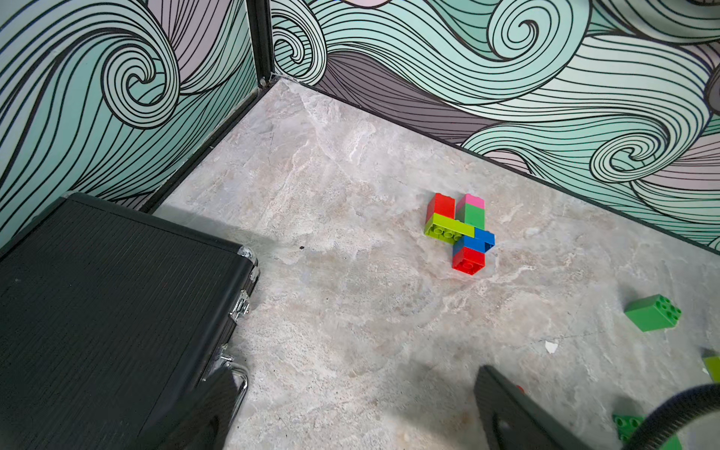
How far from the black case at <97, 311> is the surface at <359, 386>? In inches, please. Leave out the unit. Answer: 10.0
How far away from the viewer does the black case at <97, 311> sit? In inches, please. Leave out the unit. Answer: 8.5
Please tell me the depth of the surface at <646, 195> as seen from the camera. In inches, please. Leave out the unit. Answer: 20.2
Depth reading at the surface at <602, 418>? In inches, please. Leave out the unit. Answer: 12.2
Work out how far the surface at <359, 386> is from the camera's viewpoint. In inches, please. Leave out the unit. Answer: 11.1
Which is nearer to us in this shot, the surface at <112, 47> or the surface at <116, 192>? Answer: surface at <112, 47>
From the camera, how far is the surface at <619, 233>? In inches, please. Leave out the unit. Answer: 19.1
